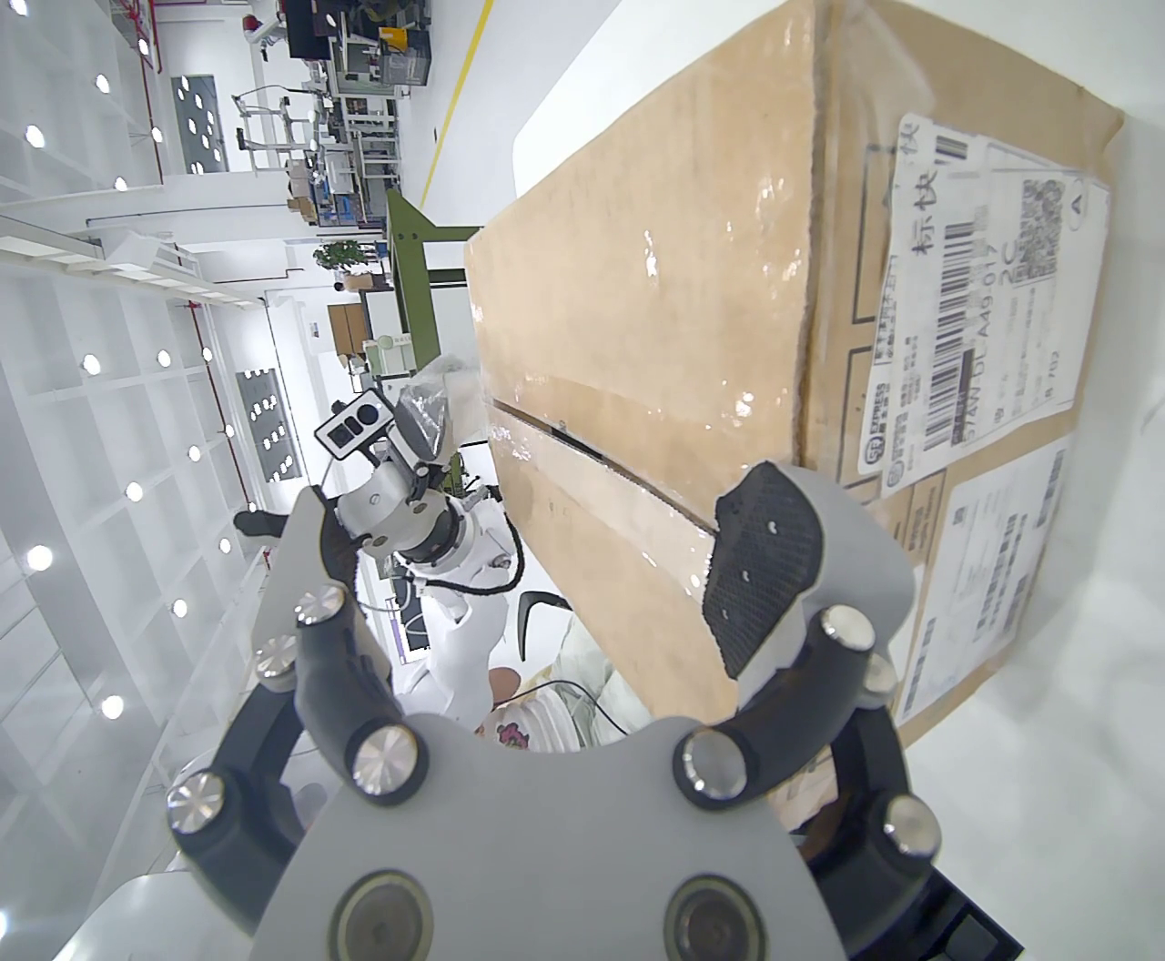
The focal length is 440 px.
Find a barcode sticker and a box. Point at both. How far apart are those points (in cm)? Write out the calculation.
Barcode sticker: pixel (997, 238), depth ~ 9.5 cm
Box: pixel (697, 301), depth ~ 10.7 cm
Gap across the image ~ 7.2 cm
Depth gap = 10.7 - 9.5 = 1.2 cm
Total distance = sqrt(gap across the image**2 + depth gap**2) = sqrt(7.2**2 + 1.2**2) = 7.3 cm
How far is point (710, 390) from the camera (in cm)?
11.1
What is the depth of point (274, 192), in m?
5.063
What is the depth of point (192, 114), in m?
4.680
